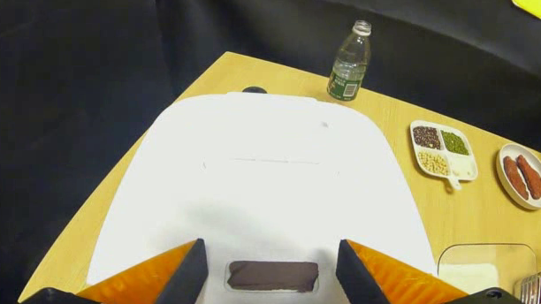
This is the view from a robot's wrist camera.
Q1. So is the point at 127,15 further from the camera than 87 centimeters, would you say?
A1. no

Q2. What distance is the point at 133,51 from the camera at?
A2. 62 centimeters

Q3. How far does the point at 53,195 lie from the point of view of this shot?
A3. 61 centimeters

